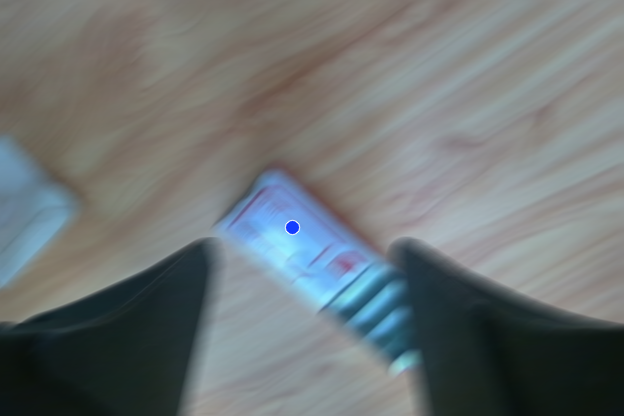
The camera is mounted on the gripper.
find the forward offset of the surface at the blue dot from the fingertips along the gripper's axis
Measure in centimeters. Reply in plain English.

The approach depth from the fingertips to the surface at the blue dot is about 2.4 centimetres.

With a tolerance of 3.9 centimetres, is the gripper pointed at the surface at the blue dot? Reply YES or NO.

YES

